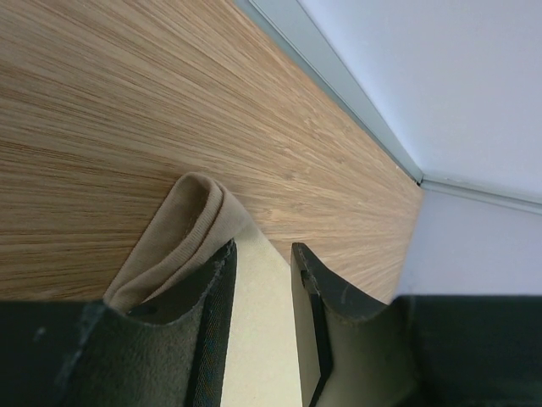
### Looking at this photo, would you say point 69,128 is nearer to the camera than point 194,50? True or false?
true

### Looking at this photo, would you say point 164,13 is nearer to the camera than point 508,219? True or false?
true

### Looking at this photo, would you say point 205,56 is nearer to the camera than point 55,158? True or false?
false

